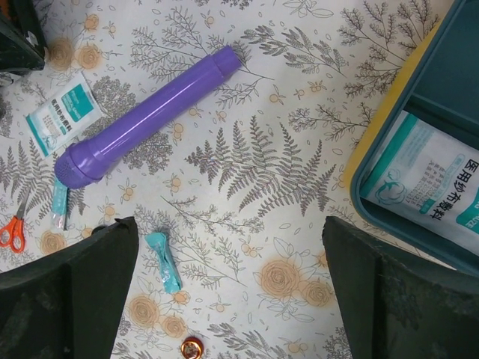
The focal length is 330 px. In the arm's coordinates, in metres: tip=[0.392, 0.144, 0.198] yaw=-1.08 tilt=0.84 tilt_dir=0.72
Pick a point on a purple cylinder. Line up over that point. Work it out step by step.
Purple cylinder: at (87, 160)
Going straight down, the gripper lands at: (279, 189)
Offset right in the image ~ -0.196 m
Offset up in the image ~ 0.031 m
Image right, in the arm's axes = (cos(yaw), sin(yaw)) = (cos(-1.08), sin(-1.08)) = (0.471, -0.882)
Image up, in the arm's axes = (-sin(yaw), cos(yaw)) = (0.882, 0.471)
Move = offset right * image right + offset up * image up = -0.196 * (0.471, -0.882) + 0.031 * (0.882, 0.471) = (-0.065, 0.187) m
New position = tip + move = (0.392, 0.144) + (-0.065, 0.187) = (0.327, 0.331) m
Distance to move = sqrt((-0.065)**2 + 0.187**2) = 0.198 m
Already lined up (within 0.02 m)? 0.198 >= 0.02, so no
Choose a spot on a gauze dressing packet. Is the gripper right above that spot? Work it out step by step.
Gauze dressing packet: at (437, 182)
Going straight down, the gripper lands at: (279, 189)
Offset right in the image ~ 0.110 m
Offset up in the image ~ 0.015 m
Image right, in the arm's axes = (cos(yaw), sin(yaw)) = (cos(-1.08), sin(-1.08)) = (0.471, -0.882)
Image up, in the arm's axes = (-sin(yaw), cos(yaw)) = (0.882, 0.471)
Move = offset right * image right + offset up * image up = 0.110 * (0.471, -0.882) + 0.015 * (0.882, 0.471) = (0.065, -0.090) m
New position = tip + move = (0.392, 0.144) + (0.065, -0.090) = (0.457, 0.054) m
Distance to move = sqrt(0.065**2 + (-0.090)**2) = 0.111 m
Lined up (within 0.02 m)? 0.111 >= 0.02, so no
